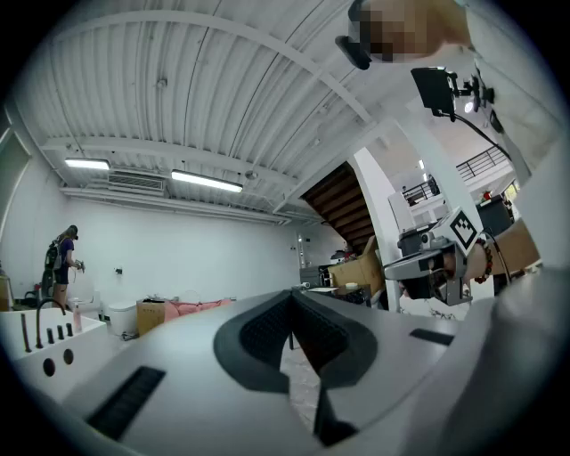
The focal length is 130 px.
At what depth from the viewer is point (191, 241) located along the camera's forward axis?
8.494 feet

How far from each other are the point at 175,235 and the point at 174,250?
33.9cm

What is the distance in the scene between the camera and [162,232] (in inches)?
90.12

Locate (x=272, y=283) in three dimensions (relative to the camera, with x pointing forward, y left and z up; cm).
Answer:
(329.6, 37.3, -149.3)

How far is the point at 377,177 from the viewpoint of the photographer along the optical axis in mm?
2249

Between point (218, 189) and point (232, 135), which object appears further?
point (218, 189)

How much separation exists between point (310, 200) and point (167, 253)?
3.342m

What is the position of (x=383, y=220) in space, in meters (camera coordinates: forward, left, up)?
(1.550, -1.262, 0.073)

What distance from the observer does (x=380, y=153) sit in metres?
2.595

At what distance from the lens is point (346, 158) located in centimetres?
186.1

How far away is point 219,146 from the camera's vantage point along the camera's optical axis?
173.2cm

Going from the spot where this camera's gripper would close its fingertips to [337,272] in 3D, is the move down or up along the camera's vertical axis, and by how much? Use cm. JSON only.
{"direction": "down", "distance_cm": 54.6}

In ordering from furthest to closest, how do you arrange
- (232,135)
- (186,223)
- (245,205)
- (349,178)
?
(245,205)
(186,223)
(349,178)
(232,135)

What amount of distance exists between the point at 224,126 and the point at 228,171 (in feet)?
2.875

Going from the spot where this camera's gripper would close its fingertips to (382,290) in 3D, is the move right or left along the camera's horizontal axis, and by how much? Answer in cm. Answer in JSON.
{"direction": "right", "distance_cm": 123.6}

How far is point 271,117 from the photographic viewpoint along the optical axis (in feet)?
4.741

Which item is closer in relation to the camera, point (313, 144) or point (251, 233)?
point (313, 144)

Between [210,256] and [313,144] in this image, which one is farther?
[210,256]

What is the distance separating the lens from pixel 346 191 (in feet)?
8.343

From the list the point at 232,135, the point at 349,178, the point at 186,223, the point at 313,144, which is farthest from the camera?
the point at 186,223

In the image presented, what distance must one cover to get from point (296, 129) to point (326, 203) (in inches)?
71.49

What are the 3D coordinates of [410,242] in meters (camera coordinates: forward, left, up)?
(1.139, -1.313, -0.180)

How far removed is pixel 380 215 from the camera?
1.537m

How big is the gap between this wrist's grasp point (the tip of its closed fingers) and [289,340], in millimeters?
2025

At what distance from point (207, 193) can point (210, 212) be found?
43.6 cm

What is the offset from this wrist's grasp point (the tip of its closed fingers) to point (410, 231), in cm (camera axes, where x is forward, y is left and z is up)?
(103.2, -130.3, -0.2)

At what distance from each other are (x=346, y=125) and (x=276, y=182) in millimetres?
1497
